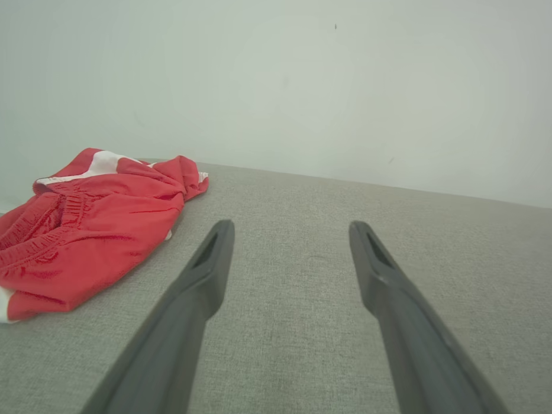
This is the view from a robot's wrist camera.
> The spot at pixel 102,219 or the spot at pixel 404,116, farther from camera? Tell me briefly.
The spot at pixel 404,116, I'd say.
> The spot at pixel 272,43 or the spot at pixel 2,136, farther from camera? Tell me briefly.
The spot at pixel 2,136, I'd say.
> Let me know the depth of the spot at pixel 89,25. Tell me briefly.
Maybe 57.1cm.
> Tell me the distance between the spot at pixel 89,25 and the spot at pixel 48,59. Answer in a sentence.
The distance is about 12.2cm.
